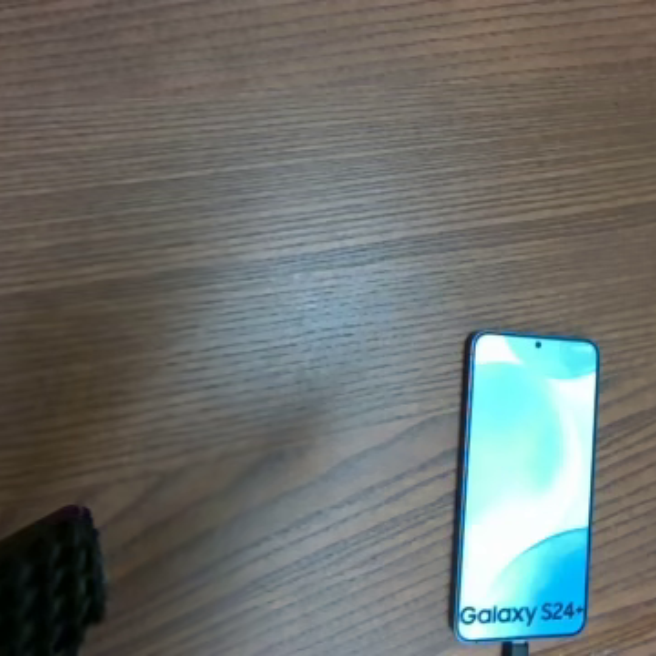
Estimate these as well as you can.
Query: lateral offset of the phone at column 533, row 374 from the end effector's fingertips.
[A] right 8 cm
[B] left 8 cm
Result: [A]
Query: How much farther forward along the approach axis is the phone than the fingertips?
[A] 13 cm
[B] 20 cm
Result: [B]
